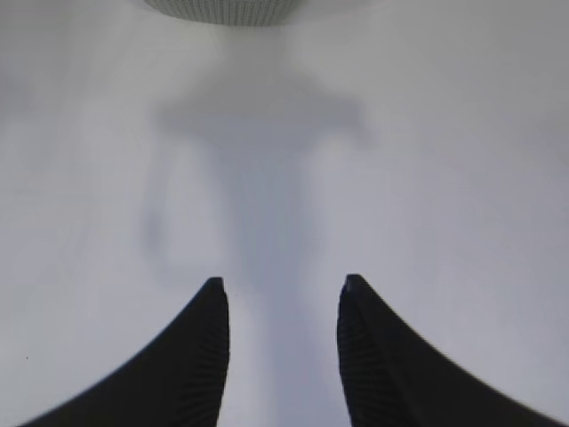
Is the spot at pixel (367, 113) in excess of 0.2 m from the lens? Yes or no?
Yes
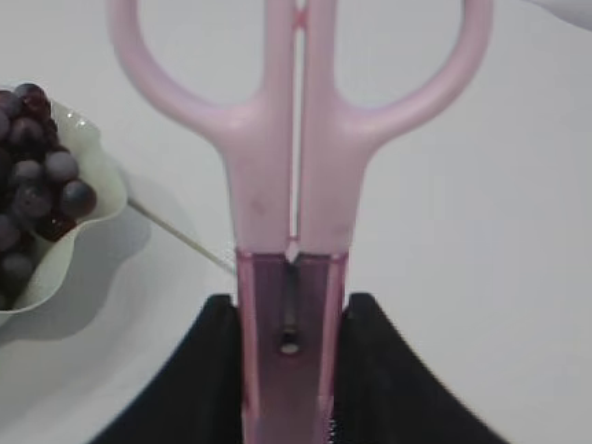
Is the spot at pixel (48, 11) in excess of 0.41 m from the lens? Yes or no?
Yes
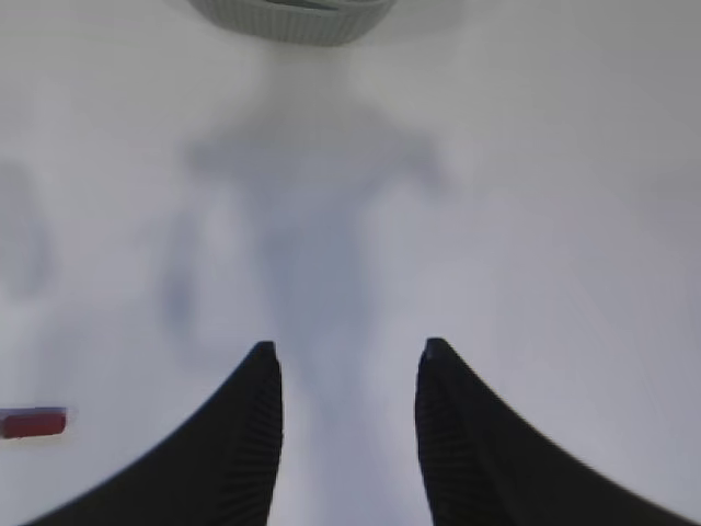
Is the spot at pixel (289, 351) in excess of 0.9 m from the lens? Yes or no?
No
